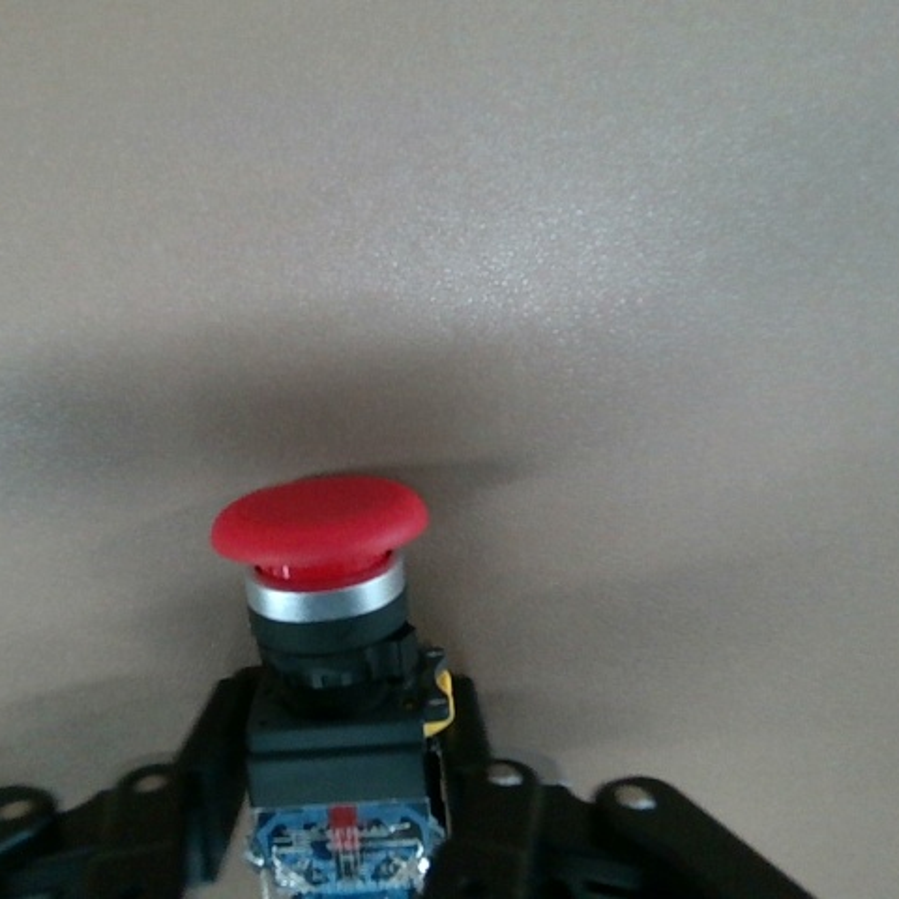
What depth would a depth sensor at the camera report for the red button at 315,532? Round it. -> 12 cm
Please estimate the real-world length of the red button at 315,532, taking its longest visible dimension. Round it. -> 4 cm
